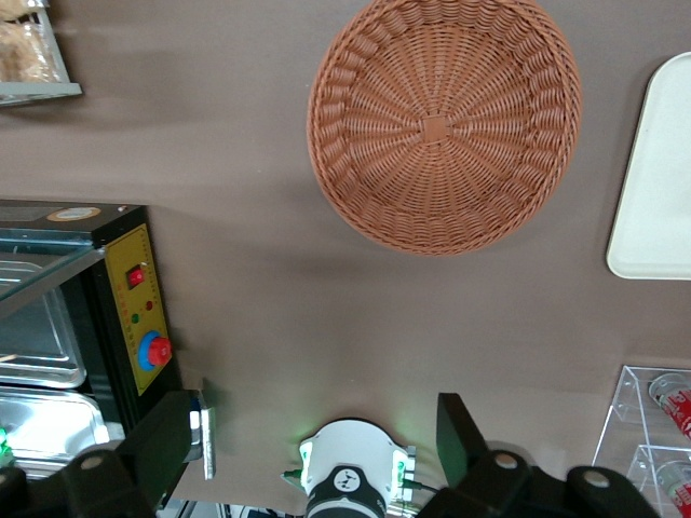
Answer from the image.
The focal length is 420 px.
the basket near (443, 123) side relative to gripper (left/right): Right.
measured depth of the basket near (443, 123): 49.0 centimeters.
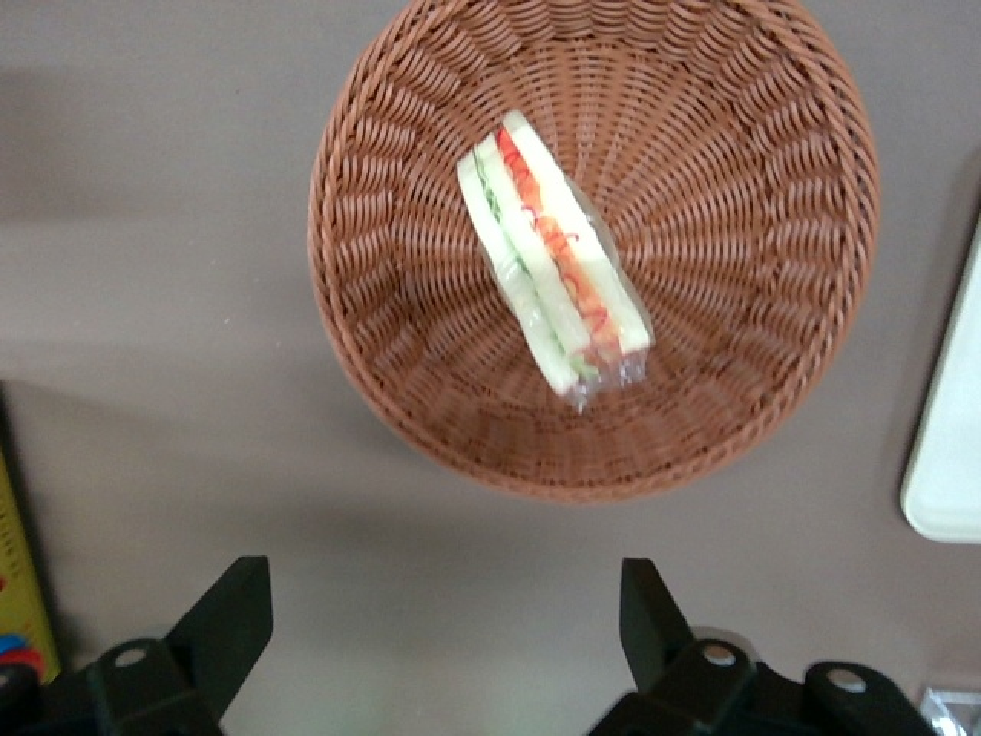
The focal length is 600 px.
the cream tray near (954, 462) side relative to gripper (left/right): Right.
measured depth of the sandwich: 26.7 centimeters.
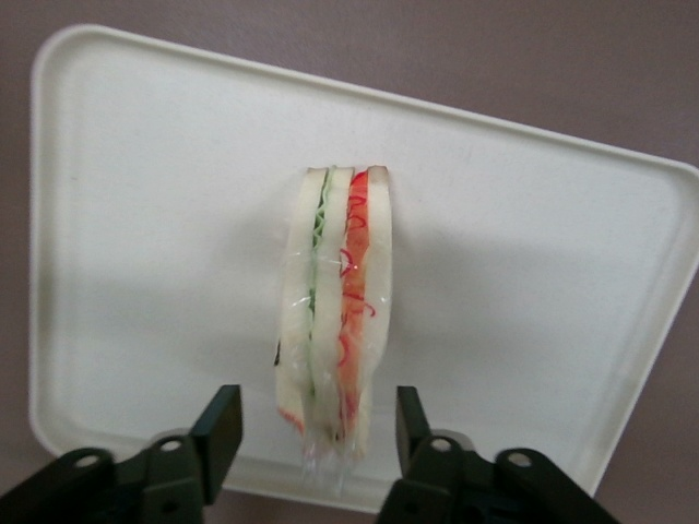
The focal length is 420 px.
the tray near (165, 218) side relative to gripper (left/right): Left.
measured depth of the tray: 24.7 centimeters.
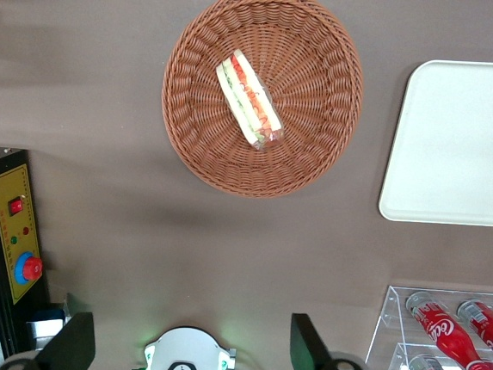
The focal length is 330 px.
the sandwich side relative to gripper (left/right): Right.
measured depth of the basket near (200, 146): 54.9 centimeters.
